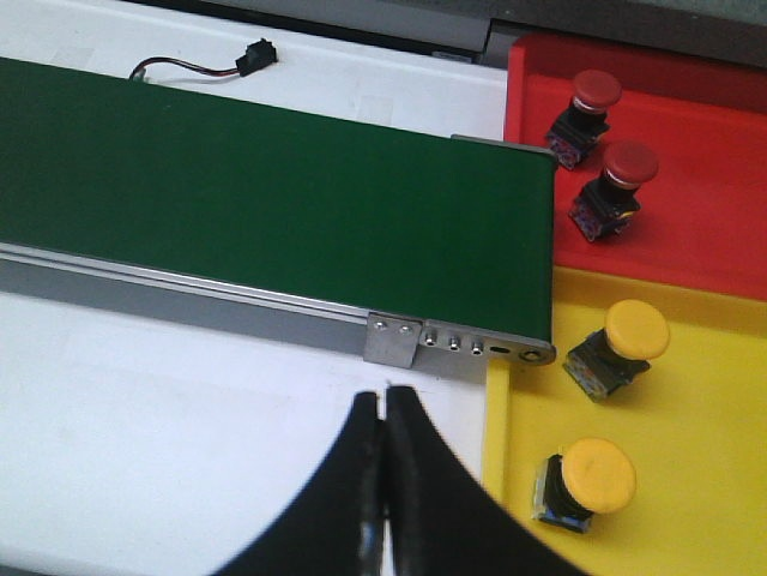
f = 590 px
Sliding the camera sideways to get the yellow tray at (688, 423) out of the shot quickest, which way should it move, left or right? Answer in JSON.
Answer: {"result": "left"}
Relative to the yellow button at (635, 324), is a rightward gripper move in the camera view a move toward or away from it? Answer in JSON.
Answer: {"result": "toward"}
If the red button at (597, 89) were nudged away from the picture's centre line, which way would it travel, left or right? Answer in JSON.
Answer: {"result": "right"}
